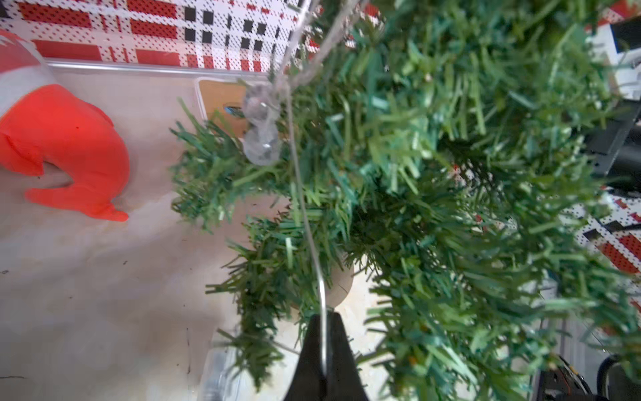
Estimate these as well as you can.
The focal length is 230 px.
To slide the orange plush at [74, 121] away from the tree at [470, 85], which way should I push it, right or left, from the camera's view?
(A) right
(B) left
B
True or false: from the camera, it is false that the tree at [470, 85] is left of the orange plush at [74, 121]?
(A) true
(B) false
A
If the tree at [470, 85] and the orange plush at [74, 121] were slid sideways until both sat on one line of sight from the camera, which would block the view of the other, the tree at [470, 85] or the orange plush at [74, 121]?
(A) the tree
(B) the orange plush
A
